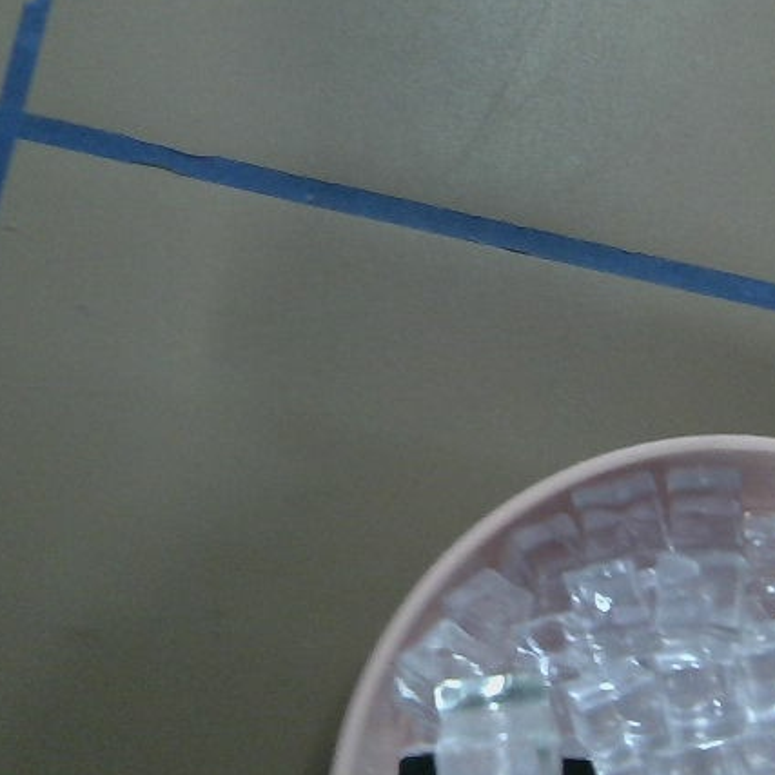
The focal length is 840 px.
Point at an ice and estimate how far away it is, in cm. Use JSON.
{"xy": [498, 746], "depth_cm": 14.8}
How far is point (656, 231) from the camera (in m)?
0.312
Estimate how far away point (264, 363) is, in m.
0.303
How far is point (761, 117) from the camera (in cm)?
31.7
